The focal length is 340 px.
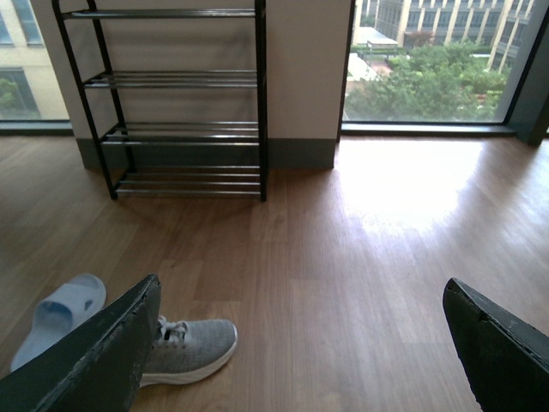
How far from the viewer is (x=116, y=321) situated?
0.076 m

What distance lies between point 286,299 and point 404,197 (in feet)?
1.846

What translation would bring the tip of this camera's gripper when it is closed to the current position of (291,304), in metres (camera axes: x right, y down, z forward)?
(0.027, 0.174, 0.613)

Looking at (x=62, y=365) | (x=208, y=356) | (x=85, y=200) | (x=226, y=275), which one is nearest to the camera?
(x=62, y=365)

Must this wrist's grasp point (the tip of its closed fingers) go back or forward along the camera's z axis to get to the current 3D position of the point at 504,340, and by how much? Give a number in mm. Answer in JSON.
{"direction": "back", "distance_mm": 25}

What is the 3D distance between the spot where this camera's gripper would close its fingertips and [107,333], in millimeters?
52

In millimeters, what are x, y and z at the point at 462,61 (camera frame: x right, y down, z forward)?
(808, -639, 1454)

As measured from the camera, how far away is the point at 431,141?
145.1 cm

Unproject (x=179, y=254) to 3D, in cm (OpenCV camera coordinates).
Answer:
(-23.6, 11.0, 84.9)

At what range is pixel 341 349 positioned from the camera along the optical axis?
2.054 feet

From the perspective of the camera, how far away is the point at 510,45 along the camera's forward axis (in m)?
1.415

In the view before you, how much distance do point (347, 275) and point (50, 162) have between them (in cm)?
120.2

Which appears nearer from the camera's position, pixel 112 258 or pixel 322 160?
pixel 112 258

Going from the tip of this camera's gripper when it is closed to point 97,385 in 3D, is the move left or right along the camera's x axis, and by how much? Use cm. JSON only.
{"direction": "left", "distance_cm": 4.4}

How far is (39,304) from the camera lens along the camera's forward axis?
68.2cm

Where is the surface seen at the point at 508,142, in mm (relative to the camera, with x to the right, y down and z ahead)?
(983, -287, 1424)

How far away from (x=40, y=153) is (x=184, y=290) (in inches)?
41.78

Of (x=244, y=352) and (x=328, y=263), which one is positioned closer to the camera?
(x=244, y=352)

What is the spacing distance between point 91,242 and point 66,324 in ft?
0.923

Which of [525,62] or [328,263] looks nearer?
[328,263]

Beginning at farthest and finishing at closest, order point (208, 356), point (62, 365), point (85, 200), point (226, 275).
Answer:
point (85, 200), point (226, 275), point (208, 356), point (62, 365)

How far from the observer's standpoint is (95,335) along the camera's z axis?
7.1 cm

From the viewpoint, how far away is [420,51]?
4.729ft

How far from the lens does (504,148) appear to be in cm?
137.3

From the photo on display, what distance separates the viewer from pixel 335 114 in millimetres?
1136

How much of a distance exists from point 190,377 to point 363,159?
3.276 feet

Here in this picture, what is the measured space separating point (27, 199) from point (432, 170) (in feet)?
4.496
